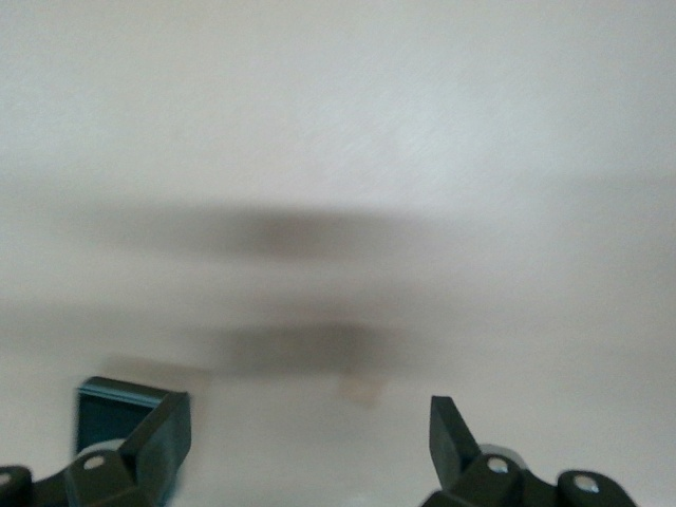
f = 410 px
In the left-right direction, how far is the flip phone at (107,415) from the fingers (cm)? Leave out the unit. Positive means right. -> -14.5
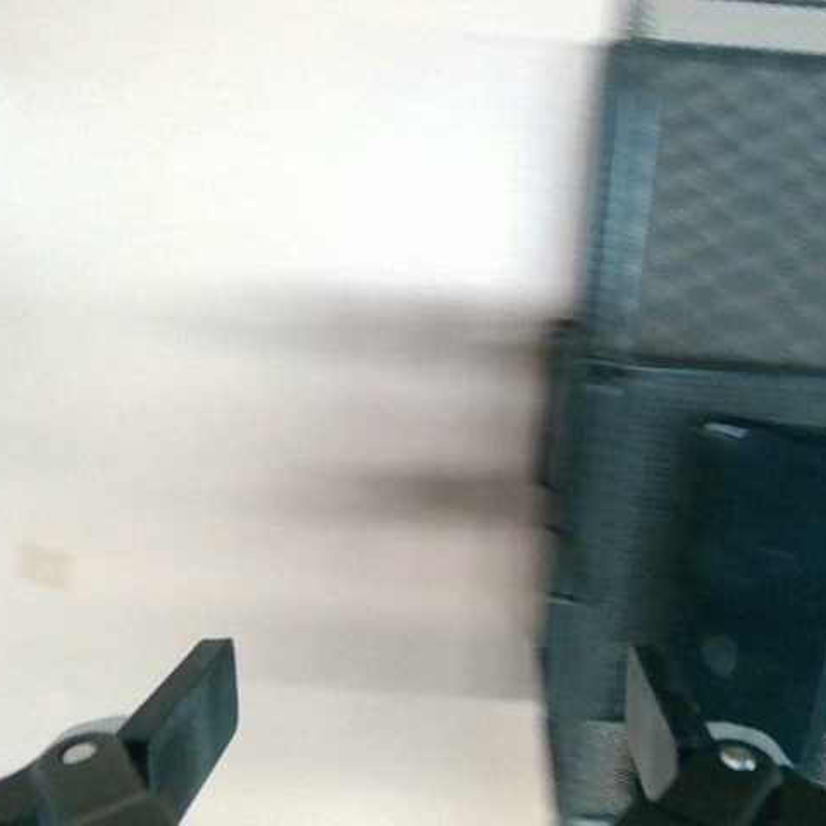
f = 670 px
In the left-right direction, how far is the slim black phone at (782,577) from the fingers (cm)? Leave out the unit. Use signs: + is right. -> 12.0
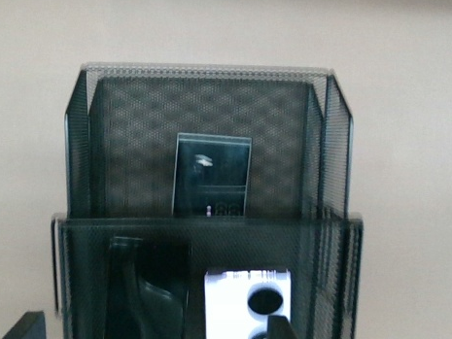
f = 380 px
In the left-right direction, how far is the slab from the fingers (cm)? Leave out the unit. Use signs: + is right. -> -2.7
